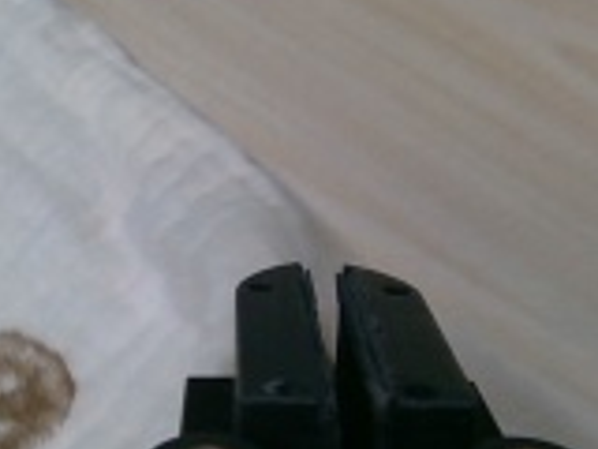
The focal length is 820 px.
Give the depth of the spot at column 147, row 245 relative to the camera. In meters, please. Looks like 0.145 meters.
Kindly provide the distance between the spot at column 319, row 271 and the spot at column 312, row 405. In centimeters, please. Around 7.2 centimeters.
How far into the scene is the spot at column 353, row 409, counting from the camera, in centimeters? It's roughly 8.2 centimeters from the lens.
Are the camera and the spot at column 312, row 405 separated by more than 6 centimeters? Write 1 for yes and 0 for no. 1
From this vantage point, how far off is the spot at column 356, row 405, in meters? Estimated at 0.081 meters.
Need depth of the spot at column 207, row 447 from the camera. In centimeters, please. Roughly 7.0 centimeters from the viewpoint.
